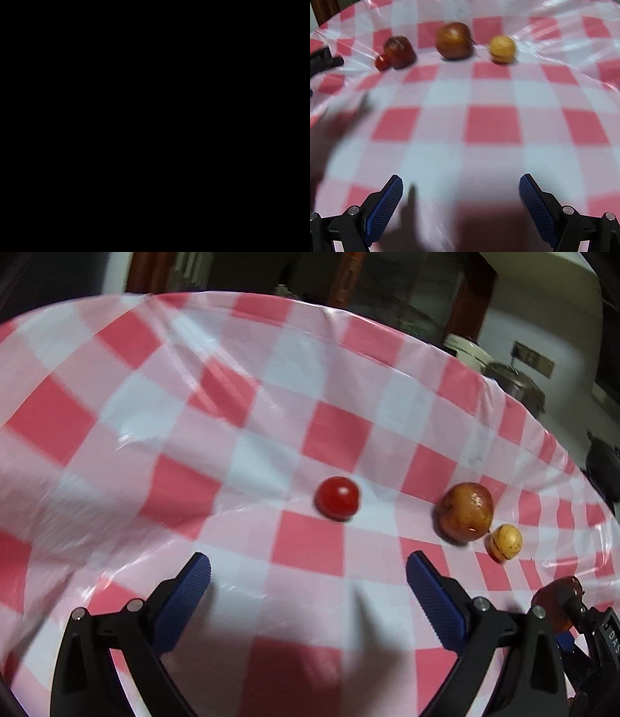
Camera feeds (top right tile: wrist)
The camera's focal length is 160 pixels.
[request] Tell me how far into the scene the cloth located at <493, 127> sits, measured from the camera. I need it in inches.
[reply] approx. 6.6 in
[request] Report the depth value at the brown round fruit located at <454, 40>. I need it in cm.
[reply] approx. 23.7 cm
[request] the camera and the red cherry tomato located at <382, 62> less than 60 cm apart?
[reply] yes
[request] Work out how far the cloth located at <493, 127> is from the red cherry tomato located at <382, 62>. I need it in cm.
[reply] approx. 25.7 cm
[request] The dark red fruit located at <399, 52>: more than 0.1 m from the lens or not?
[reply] yes
